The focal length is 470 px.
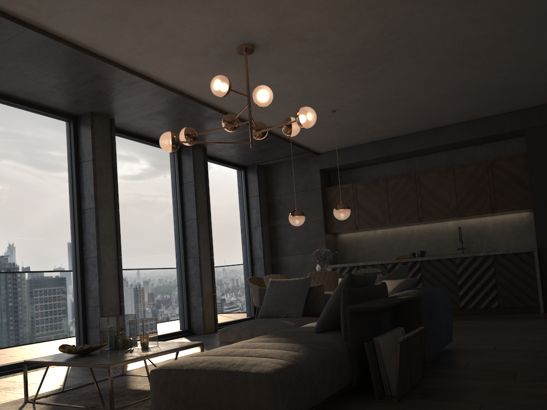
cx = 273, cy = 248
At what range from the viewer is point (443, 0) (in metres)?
4.05

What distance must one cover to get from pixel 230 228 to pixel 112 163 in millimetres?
2983

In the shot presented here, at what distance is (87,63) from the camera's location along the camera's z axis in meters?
4.60

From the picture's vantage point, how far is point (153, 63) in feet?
15.8

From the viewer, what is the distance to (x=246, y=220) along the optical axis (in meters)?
9.15

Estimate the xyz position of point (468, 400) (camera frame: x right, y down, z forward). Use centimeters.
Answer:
(113, 88, 272)

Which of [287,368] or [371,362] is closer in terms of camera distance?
[287,368]

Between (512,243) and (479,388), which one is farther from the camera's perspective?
(512,243)

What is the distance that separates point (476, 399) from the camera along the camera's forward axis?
2.72 m

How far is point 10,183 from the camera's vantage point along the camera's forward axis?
17.0 ft

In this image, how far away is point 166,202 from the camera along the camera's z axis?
729 centimetres

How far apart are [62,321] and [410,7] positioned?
4.95 m

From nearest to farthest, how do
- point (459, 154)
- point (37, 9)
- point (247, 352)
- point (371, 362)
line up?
1. point (247, 352)
2. point (371, 362)
3. point (37, 9)
4. point (459, 154)

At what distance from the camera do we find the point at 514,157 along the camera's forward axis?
287 inches

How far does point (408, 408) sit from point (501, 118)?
20.0ft

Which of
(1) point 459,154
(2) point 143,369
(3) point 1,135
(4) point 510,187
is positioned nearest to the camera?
(2) point 143,369

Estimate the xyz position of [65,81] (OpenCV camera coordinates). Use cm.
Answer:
(-219, -175, 497)

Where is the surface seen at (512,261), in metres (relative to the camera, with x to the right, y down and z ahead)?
(3.58, 0.20, 7.07)

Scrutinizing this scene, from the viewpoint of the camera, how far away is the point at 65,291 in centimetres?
564

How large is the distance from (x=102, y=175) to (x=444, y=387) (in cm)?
473

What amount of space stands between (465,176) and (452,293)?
1.90 meters

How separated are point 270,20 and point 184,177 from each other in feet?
12.3

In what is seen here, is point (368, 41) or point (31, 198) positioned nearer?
point (368, 41)
